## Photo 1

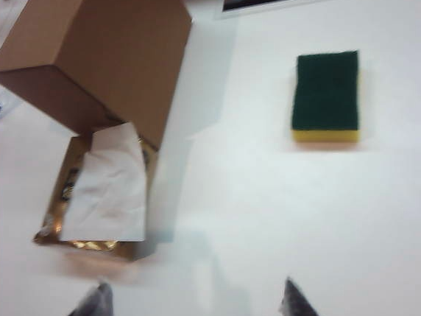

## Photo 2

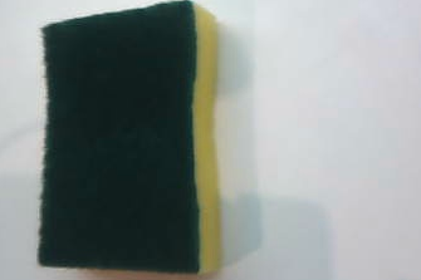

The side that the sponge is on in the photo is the left.
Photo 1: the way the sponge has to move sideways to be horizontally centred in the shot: left.
